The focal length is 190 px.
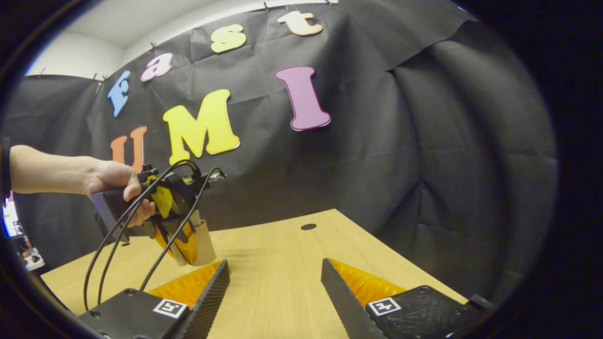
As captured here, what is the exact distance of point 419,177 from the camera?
0.65 metres

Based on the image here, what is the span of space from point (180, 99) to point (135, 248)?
803 mm

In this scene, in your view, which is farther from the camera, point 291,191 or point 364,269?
point 291,191

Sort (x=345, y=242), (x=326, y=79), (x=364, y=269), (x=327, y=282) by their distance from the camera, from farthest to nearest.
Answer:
(x=326, y=79), (x=345, y=242), (x=364, y=269), (x=327, y=282)

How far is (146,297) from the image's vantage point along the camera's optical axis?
0.05 m

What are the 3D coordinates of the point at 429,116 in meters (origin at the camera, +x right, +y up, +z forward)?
(0.480, 0.225, 0.550)

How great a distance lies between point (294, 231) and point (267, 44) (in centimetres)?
94.1

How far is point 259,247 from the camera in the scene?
18.54 inches

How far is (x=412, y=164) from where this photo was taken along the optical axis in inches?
25.59

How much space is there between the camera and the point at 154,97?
0.71m

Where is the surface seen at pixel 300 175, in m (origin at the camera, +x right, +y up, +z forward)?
(-0.003, -0.027, 0.688)

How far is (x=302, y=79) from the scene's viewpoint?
0.67 metres

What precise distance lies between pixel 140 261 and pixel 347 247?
638 mm

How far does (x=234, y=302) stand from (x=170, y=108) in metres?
0.94

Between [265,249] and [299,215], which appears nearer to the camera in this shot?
[265,249]

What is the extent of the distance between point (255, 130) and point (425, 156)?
665 mm

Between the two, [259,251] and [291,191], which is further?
[291,191]

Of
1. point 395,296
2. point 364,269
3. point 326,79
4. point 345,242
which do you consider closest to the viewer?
point 395,296

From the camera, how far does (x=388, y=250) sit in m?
0.33

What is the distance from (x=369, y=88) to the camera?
659mm

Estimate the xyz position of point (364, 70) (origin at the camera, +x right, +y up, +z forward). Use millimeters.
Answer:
(278, 473, 660)

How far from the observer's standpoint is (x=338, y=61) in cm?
67.0

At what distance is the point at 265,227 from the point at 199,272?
0.55 meters
